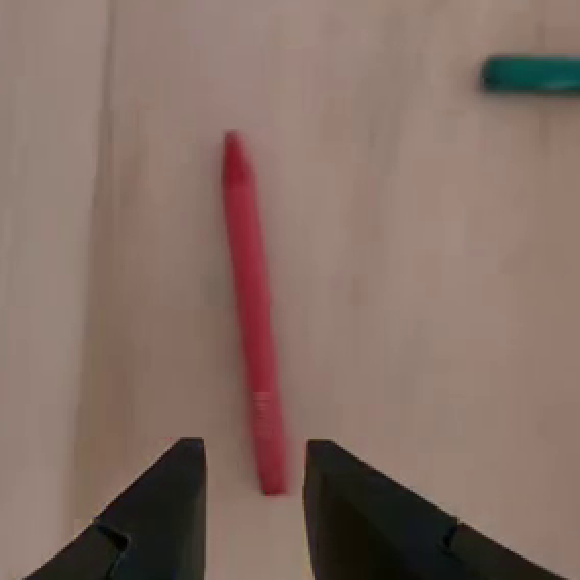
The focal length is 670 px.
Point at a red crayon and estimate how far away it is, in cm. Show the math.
Pixel: (237, 174)
Edge pixels: (232, 131), (277, 494)
Size in the image = sqrt((277 - 232)^2 + (494 - 131)^2) = 366 px
True size ≈ 8.8 cm
Distance = focal length * true size / size in the image = 670 * 8.8 / 366 = 16.1 cm
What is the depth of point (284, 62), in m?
0.159
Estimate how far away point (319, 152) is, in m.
0.160
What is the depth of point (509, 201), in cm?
16.0
